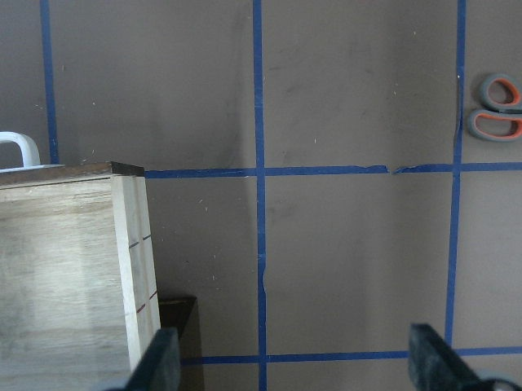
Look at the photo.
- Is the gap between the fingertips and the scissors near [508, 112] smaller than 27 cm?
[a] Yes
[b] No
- [b] No
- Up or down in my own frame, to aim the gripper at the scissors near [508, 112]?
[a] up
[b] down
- [a] up
